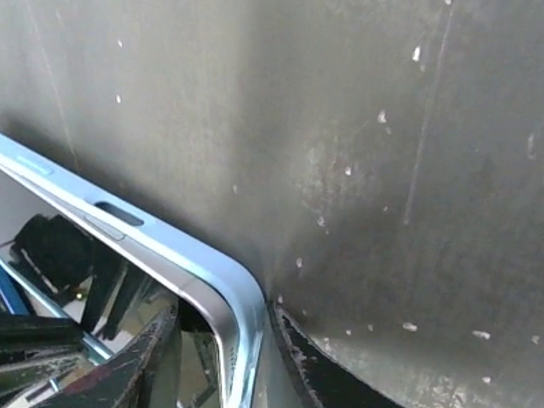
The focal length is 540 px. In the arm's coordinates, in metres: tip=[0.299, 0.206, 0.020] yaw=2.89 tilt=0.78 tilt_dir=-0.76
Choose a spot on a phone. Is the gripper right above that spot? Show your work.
Phone: at (81, 249)
Going straight down, the gripper lands at: (224, 317)
Offset right in the image: about -0.063 m
Offset up in the image: about -0.002 m
Image right, in the arm's axes = (cos(yaw), sin(yaw)) = (cos(2.89), sin(2.89)) = (-0.969, 0.249)
Image up, in the arm's axes = (-sin(yaw), cos(yaw)) = (-0.249, -0.969)
Move = offset right * image right + offset up * image up = -0.063 * (-0.969, 0.249) + (-0.002) * (-0.249, -0.969) = (0.062, -0.014) m
Target = tip + move = (0.299, 0.206) + (0.062, -0.014) = (0.361, 0.192) m
Distance to move = sqrt(0.062^2 + (-0.014)^2) = 0.064 m
Lined up (within 0.02 m)? 0.064 >= 0.02, so no
